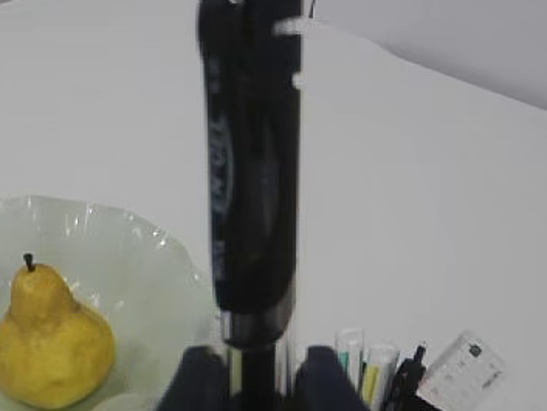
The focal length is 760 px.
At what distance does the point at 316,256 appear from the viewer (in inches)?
25.69

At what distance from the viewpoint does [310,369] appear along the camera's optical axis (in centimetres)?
10.5

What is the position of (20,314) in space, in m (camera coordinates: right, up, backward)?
(-0.150, -0.064, -0.450)

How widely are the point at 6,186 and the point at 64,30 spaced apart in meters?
0.345

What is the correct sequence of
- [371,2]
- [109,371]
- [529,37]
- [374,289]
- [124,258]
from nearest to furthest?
[109,371], [124,258], [374,289], [529,37], [371,2]

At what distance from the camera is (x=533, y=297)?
651mm

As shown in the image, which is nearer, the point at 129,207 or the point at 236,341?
the point at 236,341

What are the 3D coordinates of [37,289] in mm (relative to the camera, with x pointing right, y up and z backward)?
(-139, -49, -447)

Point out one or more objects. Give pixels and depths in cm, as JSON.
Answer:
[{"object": "black pen", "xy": [251, 146], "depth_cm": 9.6}]

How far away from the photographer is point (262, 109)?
0.094 metres

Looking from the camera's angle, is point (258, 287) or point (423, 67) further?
point (423, 67)

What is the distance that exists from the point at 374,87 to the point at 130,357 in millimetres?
537

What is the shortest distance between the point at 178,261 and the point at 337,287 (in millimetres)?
147

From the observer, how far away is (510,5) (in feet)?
3.095

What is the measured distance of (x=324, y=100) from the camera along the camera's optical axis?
89.7 centimetres

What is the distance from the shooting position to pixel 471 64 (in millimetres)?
1003

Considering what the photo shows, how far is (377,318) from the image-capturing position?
0.599 metres

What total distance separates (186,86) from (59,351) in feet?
1.584
